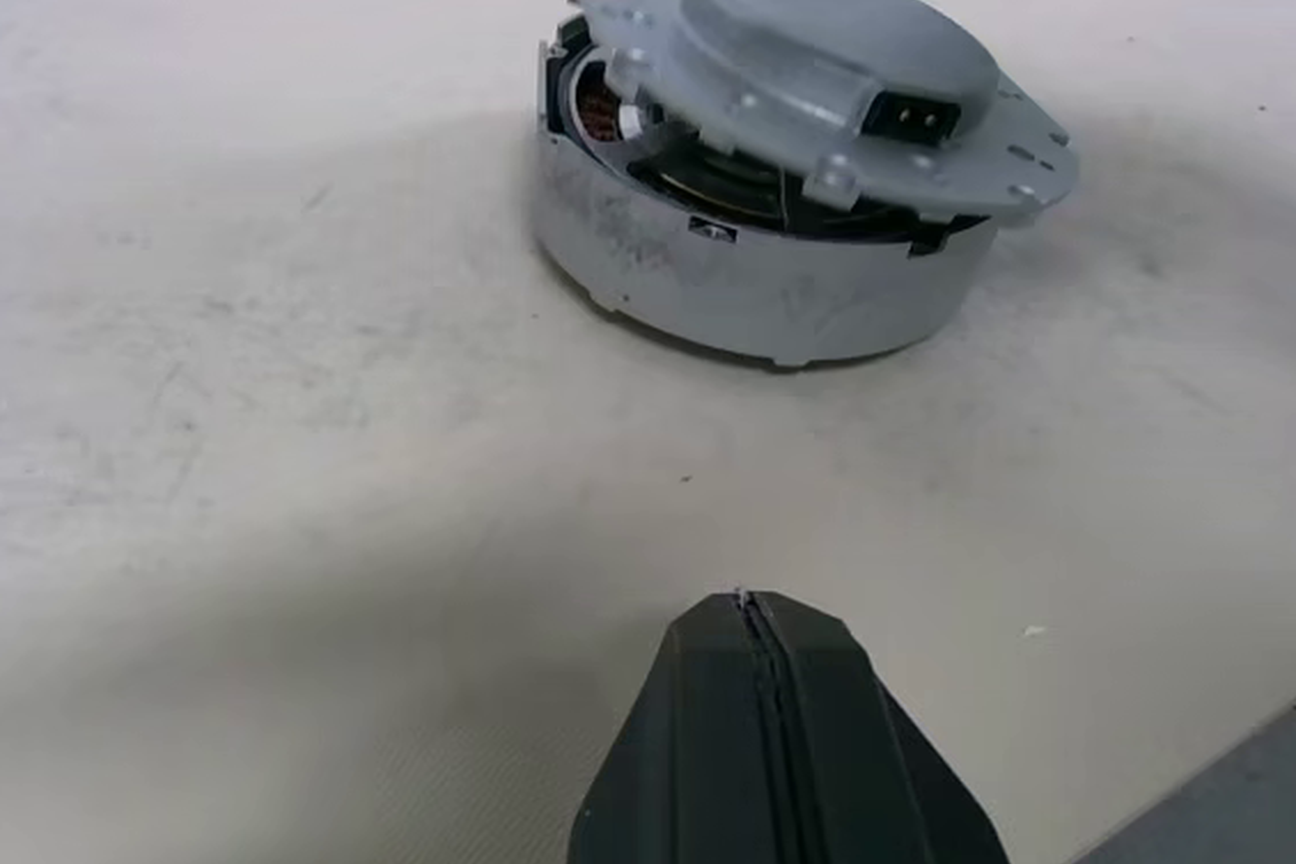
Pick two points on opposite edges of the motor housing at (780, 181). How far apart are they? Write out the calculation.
Real size: about 9.4 cm
Edge pixels: (533, 181), (1074, 181)
Apparent size = 1074 - 533 = 541 px
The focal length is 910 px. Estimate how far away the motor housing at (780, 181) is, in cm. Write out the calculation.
Distance from the camera = focal length * real size / apparent size = 910 * 9.4 / 541 = 15.8 cm
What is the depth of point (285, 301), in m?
0.153
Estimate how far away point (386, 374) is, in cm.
14.6
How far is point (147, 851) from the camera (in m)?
0.097
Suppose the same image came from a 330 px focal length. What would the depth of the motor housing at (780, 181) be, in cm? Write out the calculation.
Distance from the camera = focal length * real size / apparent size = 330 * 9.4 / 541 = 5.7 cm
